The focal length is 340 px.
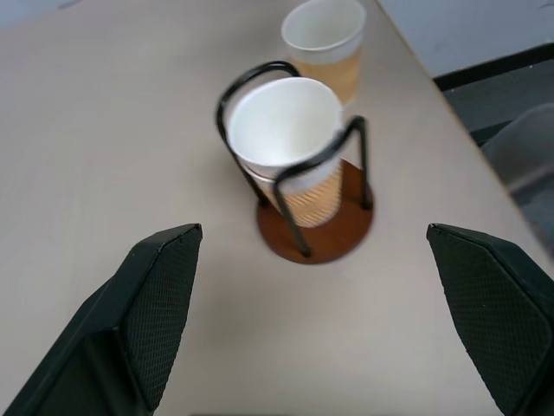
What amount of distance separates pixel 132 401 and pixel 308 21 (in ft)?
1.087

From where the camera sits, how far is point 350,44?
0.922 feet

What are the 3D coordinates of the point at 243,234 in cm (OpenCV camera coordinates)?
(-3.1, 2.3, 31.2)

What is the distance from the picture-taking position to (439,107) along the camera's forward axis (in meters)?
0.334

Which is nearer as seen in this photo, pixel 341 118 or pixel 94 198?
pixel 341 118

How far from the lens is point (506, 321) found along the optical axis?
68 mm

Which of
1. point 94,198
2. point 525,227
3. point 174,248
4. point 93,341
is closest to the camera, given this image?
point 93,341

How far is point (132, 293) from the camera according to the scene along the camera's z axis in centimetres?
6.4

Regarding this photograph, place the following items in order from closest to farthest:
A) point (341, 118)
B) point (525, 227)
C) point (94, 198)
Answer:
point (341, 118) < point (525, 227) < point (94, 198)

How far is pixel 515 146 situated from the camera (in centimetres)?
41.8

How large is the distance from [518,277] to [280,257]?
23.5 cm

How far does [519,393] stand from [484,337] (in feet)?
0.043

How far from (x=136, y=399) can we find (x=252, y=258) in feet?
0.765

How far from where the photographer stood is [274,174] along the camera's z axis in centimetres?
20.3

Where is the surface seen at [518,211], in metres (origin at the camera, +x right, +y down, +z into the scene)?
(0.196, 0.002, 0.274)

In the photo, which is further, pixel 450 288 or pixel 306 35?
pixel 306 35

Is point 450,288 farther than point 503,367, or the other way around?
point 450,288

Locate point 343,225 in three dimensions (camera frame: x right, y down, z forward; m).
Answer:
(0.055, 0.014, 0.287)

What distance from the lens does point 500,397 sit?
0.070 meters

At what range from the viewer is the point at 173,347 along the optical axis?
80mm

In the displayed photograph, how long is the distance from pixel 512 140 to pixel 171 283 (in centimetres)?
47.7

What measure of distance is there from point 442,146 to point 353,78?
104 mm

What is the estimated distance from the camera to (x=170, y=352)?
7.9 centimetres
